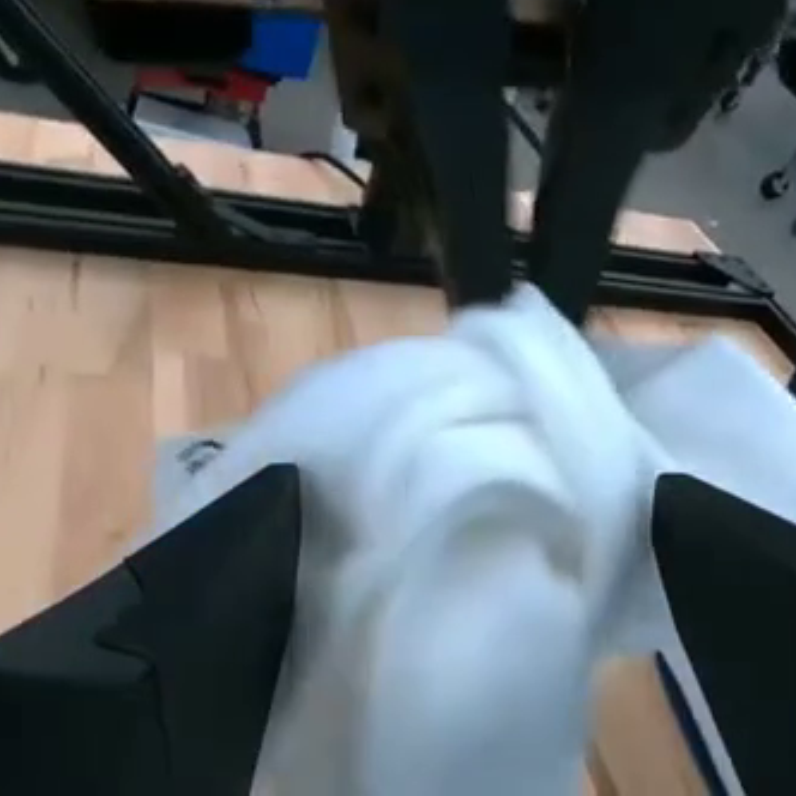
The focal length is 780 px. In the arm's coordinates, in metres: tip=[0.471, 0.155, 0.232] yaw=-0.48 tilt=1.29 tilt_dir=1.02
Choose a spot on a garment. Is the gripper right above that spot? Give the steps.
Garment: at (475, 461)
Going straight down, the gripper lands at: (482, 501)
Offset right in the picture ~ -0.005 m
Offset up in the picture ~ -0.005 m (measured in the arm's xy plane; from this camera angle, the point appears above the landing spot)
Picture right, in the arm's axes = (cos(yaw), sin(yaw)) = (cos(-0.48), sin(-0.48)) = (0.887, -0.462)
Picture up, in the arm's axes = (-sin(yaw), cos(yaw)) = (0.462, 0.887)
Move = offset right * picture right + offset up * picture up = -0.005 * (0.887, -0.462) + (-0.005) * (0.462, 0.887) = (-0.007, -0.002) m
New position = tip + move = (0.471, 0.155) + (-0.007, -0.002) = (0.464, 0.153) m
Distance to move = sqrt((-0.007)**2 + (-0.002)**2) = 0.007 m
Lined up (within 0.02 m)? 0.007 < 0.02, so yes
